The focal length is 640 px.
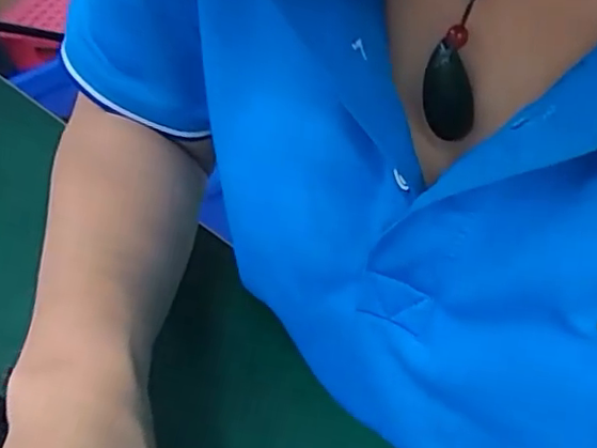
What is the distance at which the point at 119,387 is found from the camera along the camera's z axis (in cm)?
22.9

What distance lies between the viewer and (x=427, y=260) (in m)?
0.197

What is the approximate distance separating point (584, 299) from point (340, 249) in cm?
8.6

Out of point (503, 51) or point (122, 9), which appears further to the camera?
point (122, 9)

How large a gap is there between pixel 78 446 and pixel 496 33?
17.4cm

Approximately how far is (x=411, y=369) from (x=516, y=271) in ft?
0.216

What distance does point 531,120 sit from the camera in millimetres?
144

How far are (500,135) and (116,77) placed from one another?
0.224 metres

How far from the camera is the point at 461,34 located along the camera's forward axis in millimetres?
170

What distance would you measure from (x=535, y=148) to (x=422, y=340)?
9.5 centimetres

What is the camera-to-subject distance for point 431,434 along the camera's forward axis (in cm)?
23.0

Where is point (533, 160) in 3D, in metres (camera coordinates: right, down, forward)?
(0.054, -0.014, 0.140)

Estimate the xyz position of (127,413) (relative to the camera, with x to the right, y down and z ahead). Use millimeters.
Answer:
(-57, 65, 224)

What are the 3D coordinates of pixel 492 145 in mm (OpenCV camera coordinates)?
(49, -19, 155)

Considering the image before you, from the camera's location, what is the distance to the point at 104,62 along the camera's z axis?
326mm

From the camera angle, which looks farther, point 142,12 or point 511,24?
point 142,12

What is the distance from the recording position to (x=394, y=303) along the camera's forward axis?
0.215m

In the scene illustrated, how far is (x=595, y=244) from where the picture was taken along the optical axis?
14.8cm

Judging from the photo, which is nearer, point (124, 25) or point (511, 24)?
point (511, 24)

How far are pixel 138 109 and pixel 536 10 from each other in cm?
21.8

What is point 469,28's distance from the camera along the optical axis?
0.169 m
